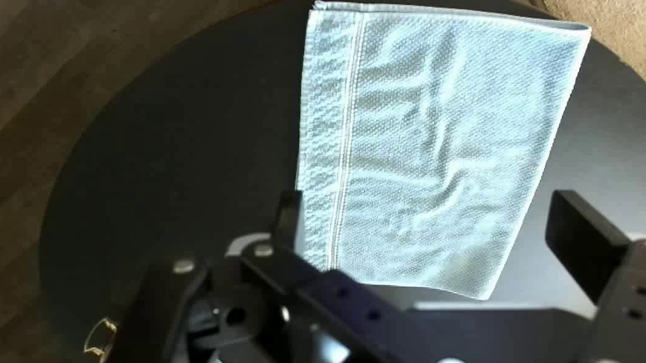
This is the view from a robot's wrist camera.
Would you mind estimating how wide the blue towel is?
The blue towel: about 33.1 cm.
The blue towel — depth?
53.8 cm.
